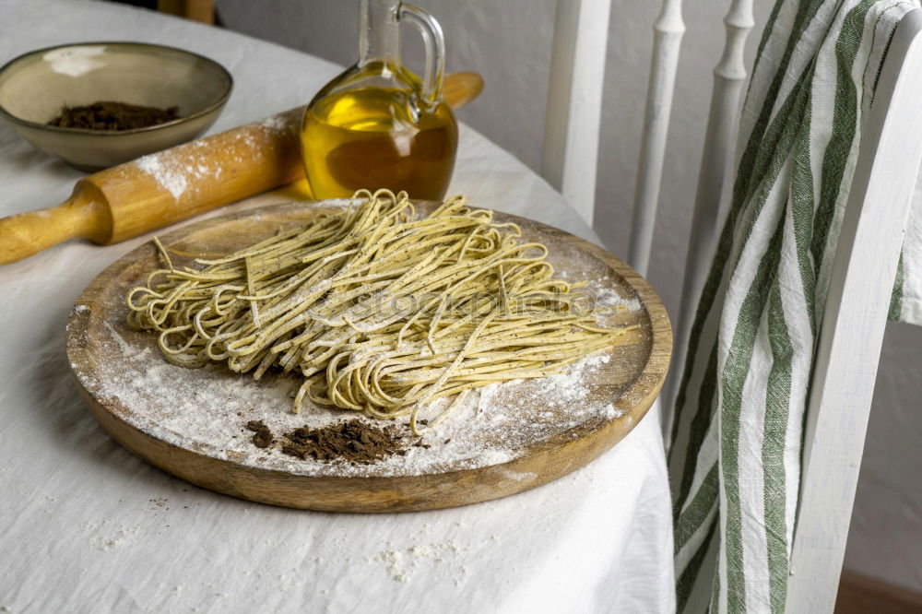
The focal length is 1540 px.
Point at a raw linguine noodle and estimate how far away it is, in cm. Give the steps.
Location: (377, 308)
Edge pixels: (130, 308), (624, 330)
Apparent size = sqrt((624 - 130)^2 + (330 - 308)^2) = 494 px
True size: about 26.0 cm
Depth = focal length * true size / apparent size = 1540 * 26.0 / 494 = 81.1 cm
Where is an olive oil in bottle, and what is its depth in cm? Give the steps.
Location: (377, 144)
Edge pixels: (301, 140), (456, 147)
Apparent size = sqrt((456 - 301)^2 + (147 - 140)^2) = 155 px
True size: about 9.4 cm
Depth = focal length * true size / apparent size = 1540 * 9.4 / 155 = 93.4 cm
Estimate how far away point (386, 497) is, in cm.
69.8
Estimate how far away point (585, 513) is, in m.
0.716
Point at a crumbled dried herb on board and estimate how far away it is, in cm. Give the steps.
Location: (335, 441)
Edge pixels: (254, 437), (427, 446)
Apparent size = sqrt((427 - 254)^2 + (446 - 437)^2) = 173 px
True size: about 8.1 cm
Depth = focal length * true size / apparent size = 1540 * 8.1 / 173 = 72.1 cm
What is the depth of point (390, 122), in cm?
92.5
